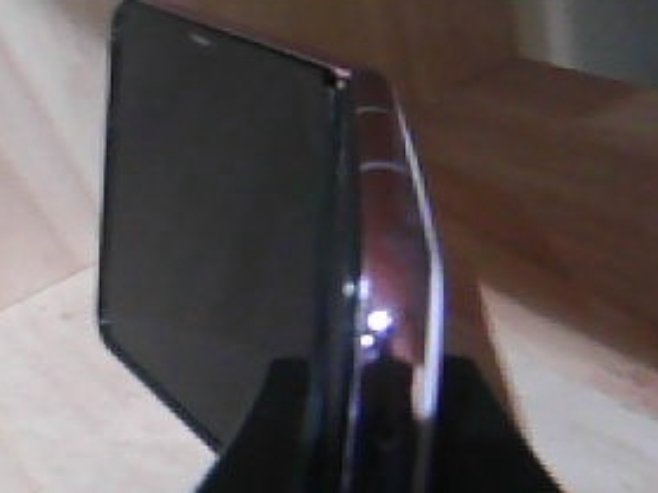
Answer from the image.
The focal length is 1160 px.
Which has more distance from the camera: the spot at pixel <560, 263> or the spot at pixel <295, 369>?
The spot at pixel <560, 263>.

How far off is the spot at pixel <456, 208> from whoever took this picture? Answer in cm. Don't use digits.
Twenty-nine centimetres.

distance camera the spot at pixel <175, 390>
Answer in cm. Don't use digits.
Twenty-three centimetres.

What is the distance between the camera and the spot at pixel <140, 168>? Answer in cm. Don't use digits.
Twenty-three centimetres.

